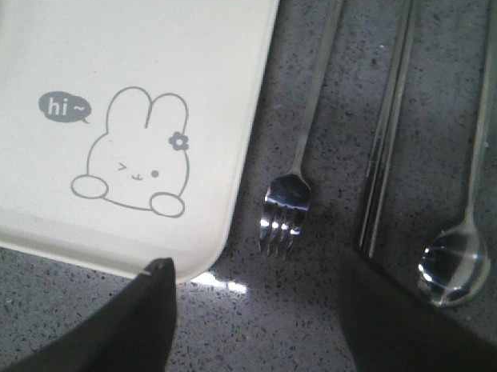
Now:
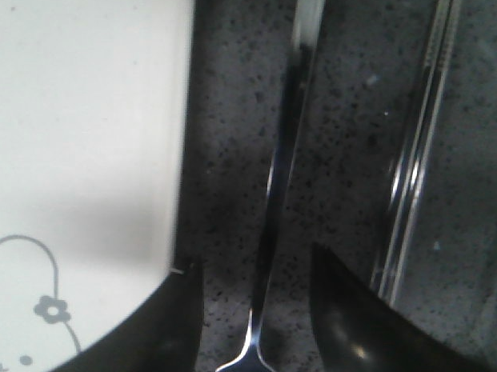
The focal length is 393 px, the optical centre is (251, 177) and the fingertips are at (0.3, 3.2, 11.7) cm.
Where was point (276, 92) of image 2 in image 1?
[320, 30]
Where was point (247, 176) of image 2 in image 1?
[301, 76]
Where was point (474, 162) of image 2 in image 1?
[436, 80]
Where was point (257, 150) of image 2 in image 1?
[307, 62]
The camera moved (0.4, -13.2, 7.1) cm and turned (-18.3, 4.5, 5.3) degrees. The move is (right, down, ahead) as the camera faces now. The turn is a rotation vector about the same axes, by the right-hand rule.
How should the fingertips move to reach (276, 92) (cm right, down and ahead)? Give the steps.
Match in image 1: (320, 30)
Lens distortion: small
With the camera's turn undone = (320, 30) rotated by (18.3, -4.5, -5.3) degrees = (276, -142)
Disparity in y = -142 - 92 = -234 px
Pixels from centre = -142 - 177 = -319 px
Depth = (focal length * move down - pixels from centre * move ahead) / disparity = (393 * (-13.2) - (-319) * 7.1) / (-234) = (-5187.6 - (-2264.9)) / (-234) = -2922.7 / (-234) = 12.5 cm
Right of the camera = (x - centre x) * depth / focal length = (276 - 251) * 12.5 / 393 = 0.8 cm
Down from the camera = (y - centre y) * depth / focal length = (92 - 177) * 12.5 / 393 = -2.7 cm
From the fingertips = (right, down, depth) - fingertips = (0.8, -2.7, 12.5) - (0.3, 3.2, 11.7) = (0.5, -5.9, 0.8) cm
Between the fingers? no
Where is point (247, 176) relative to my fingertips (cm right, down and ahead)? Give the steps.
Match in image 1: (301, 76)
Lens distortion: small
With the camera's turn undone = (301, 76) rotated by (18.3, -4.5, -5.3) degrees = (258, -78)
Disparity in y = -78 - 176 = -254 px
Pixels from centre = -78 - 177 = -255 px
Depth = (focal length * move down - pixels from centre * move ahead) / disparity = (393 * (-13.2) - (-255) * 7.1) / (-254) = (-5187.6 - (-1810.5)) / (-254) = -3377.1 / (-254) = 13.3 cm
Right of the camera = (x - centre x) * depth / focal length = (247 - 251) * 13.3 / 393 = -0.1 cm
Down from the camera = (y - centre y) * depth / focal length = (176 - 177) * 13.3 / 393 = 0.0 cm
From the fingertips = (right, down, depth) - fingertips = (-0.1, 0.0, 13.3) - (0.3, 3.2, 11.7) = (-0.4, -3.2, 1.6) cm
Between the fingers? no
